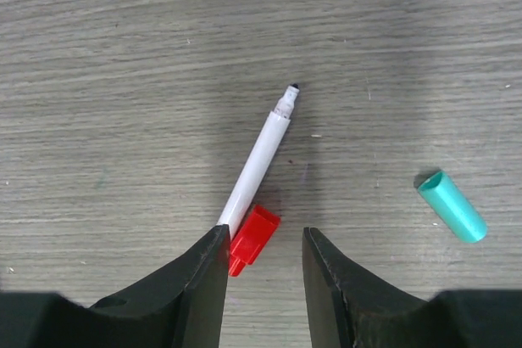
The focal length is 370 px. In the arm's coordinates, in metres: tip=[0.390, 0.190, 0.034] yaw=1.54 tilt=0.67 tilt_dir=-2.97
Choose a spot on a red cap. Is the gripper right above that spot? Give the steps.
Red cap: at (261, 222)
Spot straight below the gripper: (267, 228)
Gap right in the picture ~ -0.002 m
Gap up in the picture ~ 0.002 m
Picture right, in the arm's axes = (cos(yaw), sin(yaw)) = (cos(1.54), sin(1.54)) = (0.031, 1.000)
Picture up, in the arm's axes = (-sin(yaw), cos(yaw)) = (-1.000, 0.031)
Move = gap right * picture right + gap up * picture up = -0.002 * (0.031, 1.000) + 0.002 * (-1.000, 0.031) = (-0.002, -0.002) m
Target = tip + move = (0.390, 0.190) + (-0.002, -0.002) = (0.388, 0.188) m
Distance to move = sqrt((-0.002)**2 + (-0.002)**2) = 0.003 m
Lined up (within 0.02 m)? 0.003 < 0.02, so yes
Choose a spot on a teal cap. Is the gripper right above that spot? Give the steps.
Teal cap: at (438, 190)
Spot straight below the gripper: (267, 228)
Gap right in the picture ~ 0.068 m
Gap up in the picture ~ 0.019 m
Picture right, in the arm's axes = (cos(yaw), sin(yaw)) = (cos(1.54), sin(1.54)) = (0.031, 1.000)
Picture up, in the arm's axes = (-sin(yaw), cos(yaw)) = (-1.000, 0.031)
Move = gap right * picture right + gap up * picture up = 0.068 * (0.031, 1.000) + 0.019 * (-1.000, 0.031) = (-0.017, 0.069) m
Target = tip + move = (0.390, 0.190) + (-0.017, 0.069) = (0.373, 0.259) m
Distance to move = sqrt((-0.017)**2 + 0.069**2) = 0.071 m
Lined up (within 0.02 m)? 0.071 >= 0.02, so no
